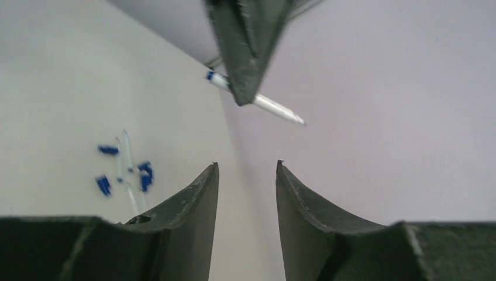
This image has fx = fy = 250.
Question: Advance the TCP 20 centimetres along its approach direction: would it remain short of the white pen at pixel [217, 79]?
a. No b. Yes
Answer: a

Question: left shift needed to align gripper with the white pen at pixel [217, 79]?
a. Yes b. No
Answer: a

